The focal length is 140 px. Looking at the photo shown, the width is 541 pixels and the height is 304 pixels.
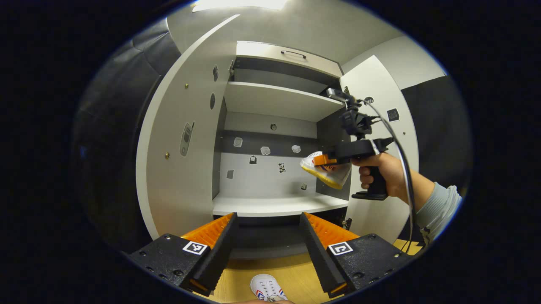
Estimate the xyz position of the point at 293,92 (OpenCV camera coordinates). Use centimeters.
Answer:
(8.5, -25.9, 44.9)

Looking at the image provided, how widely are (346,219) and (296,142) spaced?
51.4cm

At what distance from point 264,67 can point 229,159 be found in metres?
0.52

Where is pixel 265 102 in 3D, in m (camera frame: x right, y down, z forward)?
(-0.021, -0.252, 0.547)

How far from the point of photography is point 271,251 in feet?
1.25

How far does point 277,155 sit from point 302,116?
10.82 inches

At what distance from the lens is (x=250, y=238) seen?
471mm

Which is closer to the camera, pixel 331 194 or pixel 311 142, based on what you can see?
pixel 331 194

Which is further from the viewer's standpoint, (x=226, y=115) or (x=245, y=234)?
(x=226, y=115)

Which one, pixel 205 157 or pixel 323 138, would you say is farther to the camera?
pixel 323 138

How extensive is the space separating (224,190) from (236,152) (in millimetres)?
224

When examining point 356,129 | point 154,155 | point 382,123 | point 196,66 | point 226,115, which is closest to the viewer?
point 154,155

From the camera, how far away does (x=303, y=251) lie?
1.239 ft

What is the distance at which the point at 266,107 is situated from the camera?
1.956ft

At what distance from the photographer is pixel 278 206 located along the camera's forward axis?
457mm

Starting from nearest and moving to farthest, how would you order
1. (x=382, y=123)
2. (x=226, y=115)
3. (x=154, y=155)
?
(x=154, y=155) < (x=382, y=123) < (x=226, y=115)

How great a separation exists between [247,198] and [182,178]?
0.45 metres

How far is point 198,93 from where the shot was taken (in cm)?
17.1

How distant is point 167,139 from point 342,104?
62.1cm

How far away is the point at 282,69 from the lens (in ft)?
1.65

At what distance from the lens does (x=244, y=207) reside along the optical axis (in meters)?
0.41

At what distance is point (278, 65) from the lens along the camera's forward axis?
472mm

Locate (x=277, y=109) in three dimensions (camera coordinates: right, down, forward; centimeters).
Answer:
(3.5, -24.2, 62.1)
